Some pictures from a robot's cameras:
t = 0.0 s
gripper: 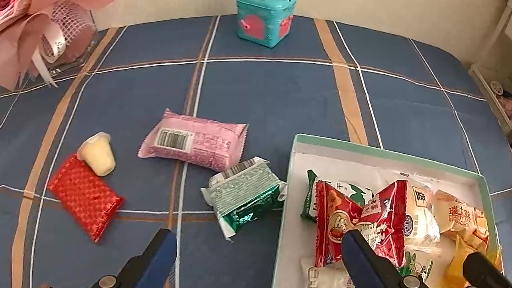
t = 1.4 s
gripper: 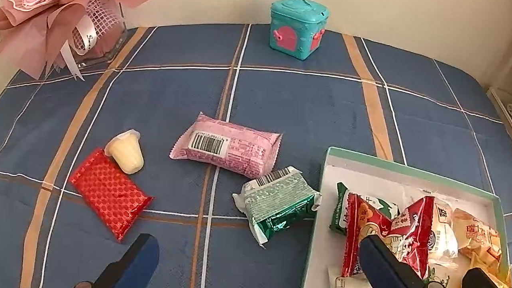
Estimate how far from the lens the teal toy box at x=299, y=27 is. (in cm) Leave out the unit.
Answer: 32.2
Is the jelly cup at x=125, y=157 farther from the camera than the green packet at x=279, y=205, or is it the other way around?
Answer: jelly cup
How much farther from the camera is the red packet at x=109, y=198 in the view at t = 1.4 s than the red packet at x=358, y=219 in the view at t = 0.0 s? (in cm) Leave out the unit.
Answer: 5.3
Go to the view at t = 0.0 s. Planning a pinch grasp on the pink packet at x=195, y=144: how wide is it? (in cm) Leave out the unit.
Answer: 4.8
